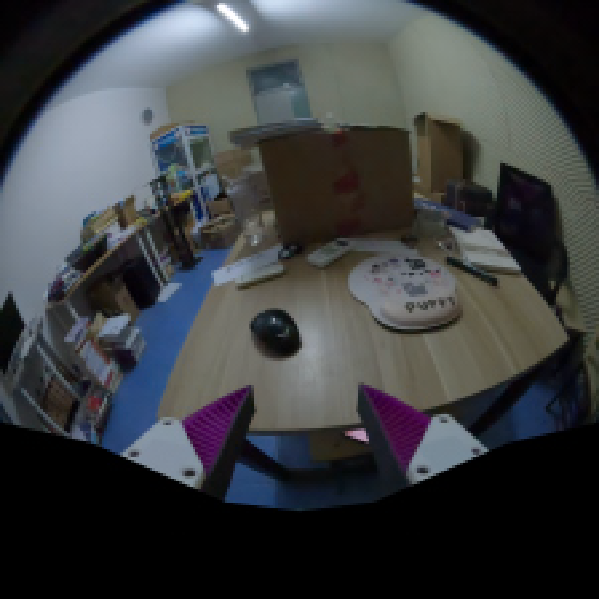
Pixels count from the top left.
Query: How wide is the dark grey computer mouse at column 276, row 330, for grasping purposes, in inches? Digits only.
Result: 2.3
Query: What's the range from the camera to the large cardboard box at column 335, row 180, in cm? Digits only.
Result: 54.9
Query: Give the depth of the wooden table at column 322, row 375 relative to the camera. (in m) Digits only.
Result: 0.310
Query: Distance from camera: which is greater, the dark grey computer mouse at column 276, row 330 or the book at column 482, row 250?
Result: book
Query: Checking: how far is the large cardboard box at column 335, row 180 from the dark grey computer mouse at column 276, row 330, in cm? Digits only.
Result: 42.4
